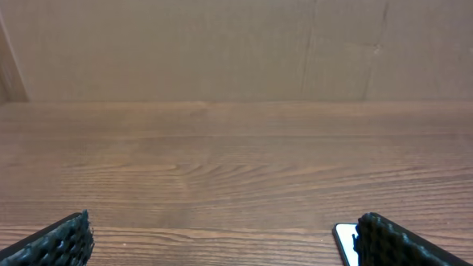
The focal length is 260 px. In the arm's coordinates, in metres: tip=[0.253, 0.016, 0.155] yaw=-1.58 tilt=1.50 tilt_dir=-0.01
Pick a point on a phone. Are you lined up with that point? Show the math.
Phone: pixel (341, 227)
Where the gripper would land if it went straight down: below the picture
Gap right in the picture ~ 0.135 m
Gap up in the picture ~ 0.130 m
Picture right, in the arm's axes = (cos(yaw), sin(yaw)) = (cos(-1.58), sin(-1.58)) = (-0.009, -1.000)
Picture up, in the arm's axes = (-sin(yaw), cos(yaw)) = (1.000, -0.009)
Move = gap right * picture right + gap up * picture up = 0.135 * (-0.009, -1.000) + 0.130 * (1.000, -0.009) = (0.129, -0.136) m
Goal = tip + move = (0.253, 0.016) + (0.129, -0.136) = (0.382, -0.120) m
Length of the move = sqrt(0.129**2 + (-0.136)**2) = 0.187 m
Lined up (within 0.02 m)? 0.187 >= 0.02, so no
